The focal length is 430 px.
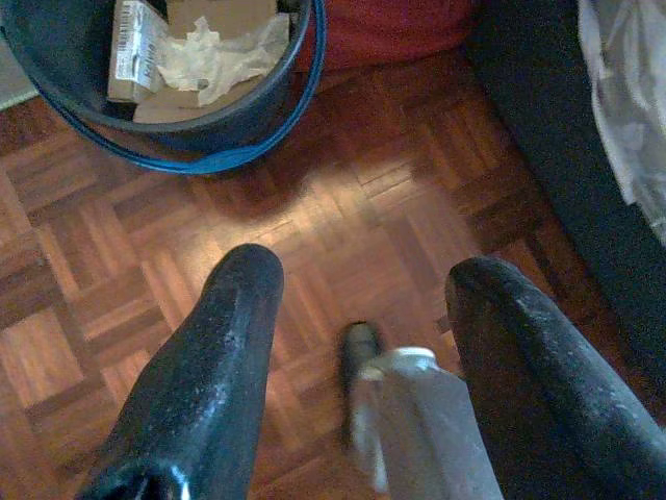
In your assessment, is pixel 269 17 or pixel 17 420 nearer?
pixel 269 17

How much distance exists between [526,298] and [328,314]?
1.867 ft

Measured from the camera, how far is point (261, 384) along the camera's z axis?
79mm

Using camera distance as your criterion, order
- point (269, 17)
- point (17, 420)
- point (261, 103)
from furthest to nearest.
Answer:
point (17, 420)
point (269, 17)
point (261, 103)

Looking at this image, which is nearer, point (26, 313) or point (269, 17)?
point (269, 17)

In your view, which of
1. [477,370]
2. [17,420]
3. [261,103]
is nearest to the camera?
[477,370]

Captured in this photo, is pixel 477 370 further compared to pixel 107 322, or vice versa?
pixel 107 322

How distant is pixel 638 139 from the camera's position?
0.399m

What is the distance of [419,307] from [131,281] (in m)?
0.438

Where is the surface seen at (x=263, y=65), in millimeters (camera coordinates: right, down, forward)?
(-80, -218, 484)

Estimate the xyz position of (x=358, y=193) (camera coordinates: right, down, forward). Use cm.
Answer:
(3.8, -9.3, 64.6)

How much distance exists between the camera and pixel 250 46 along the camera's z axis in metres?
0.499

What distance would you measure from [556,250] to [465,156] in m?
0.203

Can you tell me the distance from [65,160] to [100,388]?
1.145 feet

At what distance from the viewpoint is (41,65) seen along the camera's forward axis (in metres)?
0.372

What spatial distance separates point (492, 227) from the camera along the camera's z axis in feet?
2.131

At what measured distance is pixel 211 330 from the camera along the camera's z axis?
0.065m

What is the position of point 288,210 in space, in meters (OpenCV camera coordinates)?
(-0.068, -0.066, 0.645)

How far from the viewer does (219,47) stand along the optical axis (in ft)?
1.660

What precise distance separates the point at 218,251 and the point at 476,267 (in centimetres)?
57.5

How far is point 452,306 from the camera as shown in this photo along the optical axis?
10.3 cm

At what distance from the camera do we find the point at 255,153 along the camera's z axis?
46.5 centimetres

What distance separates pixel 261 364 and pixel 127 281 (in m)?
0.639
